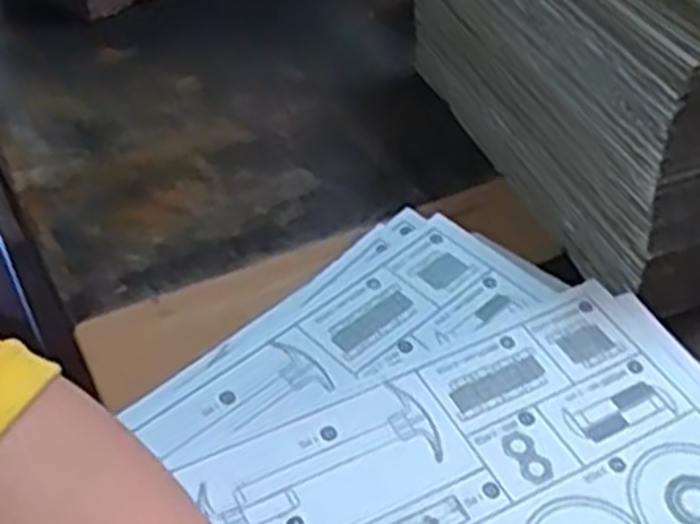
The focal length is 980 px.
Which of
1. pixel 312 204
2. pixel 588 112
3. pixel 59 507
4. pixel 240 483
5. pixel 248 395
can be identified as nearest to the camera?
pixel 59 507

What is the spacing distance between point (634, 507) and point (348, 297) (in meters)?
0.23

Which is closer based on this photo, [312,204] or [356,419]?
[356,419]

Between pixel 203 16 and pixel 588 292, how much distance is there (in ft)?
2.04

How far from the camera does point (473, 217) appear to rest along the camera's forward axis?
2.806ft

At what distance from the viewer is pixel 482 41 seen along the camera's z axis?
810mm

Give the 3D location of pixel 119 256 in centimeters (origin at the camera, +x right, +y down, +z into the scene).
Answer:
(-18.2, -0.5, 78.0)

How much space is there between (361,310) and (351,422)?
3.85 inches

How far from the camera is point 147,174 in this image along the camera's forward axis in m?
0.84

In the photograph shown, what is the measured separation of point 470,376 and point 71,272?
0.32 m

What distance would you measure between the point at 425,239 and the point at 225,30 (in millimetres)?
471

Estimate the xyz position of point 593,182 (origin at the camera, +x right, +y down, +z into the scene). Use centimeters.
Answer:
(17.9, -5.9, 71.7)

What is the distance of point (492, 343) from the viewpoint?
2.120ft

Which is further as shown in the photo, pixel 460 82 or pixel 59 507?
pixel 460 82

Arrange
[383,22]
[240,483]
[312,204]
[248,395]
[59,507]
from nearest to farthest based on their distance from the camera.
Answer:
[59,507], [240,483], [248,395], [312,204], [383,22]

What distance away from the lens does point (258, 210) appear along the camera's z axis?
32.87 inches

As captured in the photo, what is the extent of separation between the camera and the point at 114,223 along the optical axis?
80.6 cm

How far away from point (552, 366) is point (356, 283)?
0.481 ft

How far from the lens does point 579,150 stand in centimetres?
72.3

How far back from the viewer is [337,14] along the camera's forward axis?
3.513 ft

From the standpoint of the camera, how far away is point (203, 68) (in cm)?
102.4

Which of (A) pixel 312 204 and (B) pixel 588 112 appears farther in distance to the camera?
(A) pixel 312 204

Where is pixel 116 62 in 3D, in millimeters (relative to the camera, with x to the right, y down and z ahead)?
(-244, -208, 1012)
